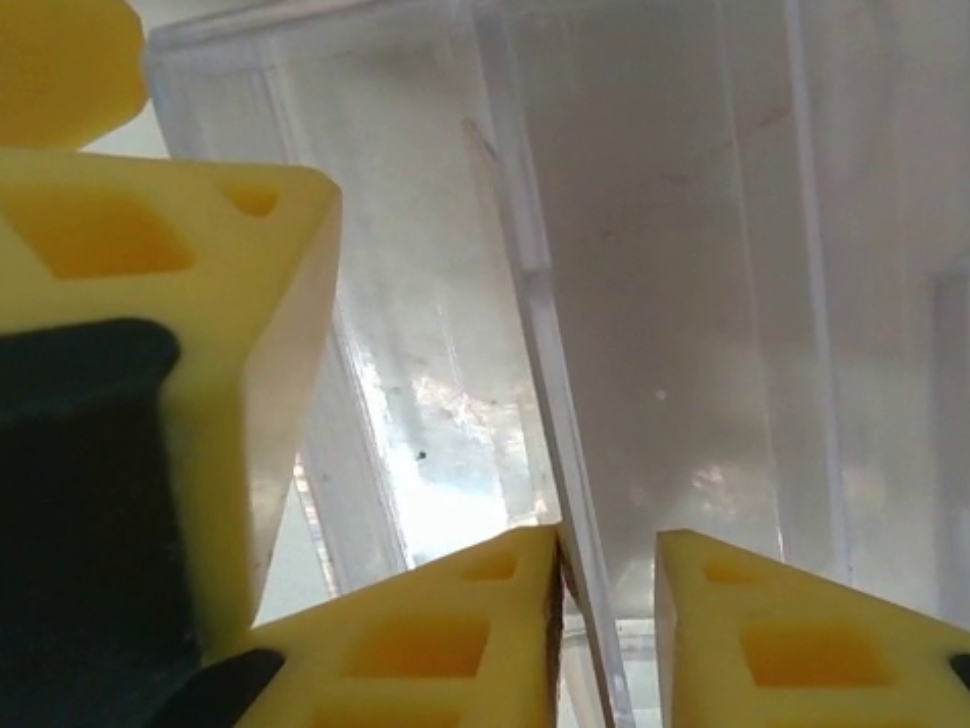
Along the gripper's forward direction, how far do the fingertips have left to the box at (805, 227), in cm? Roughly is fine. around 3 centimeters
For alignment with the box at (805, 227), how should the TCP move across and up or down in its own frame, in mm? 26 millimeters to the right / 30 millimeters up
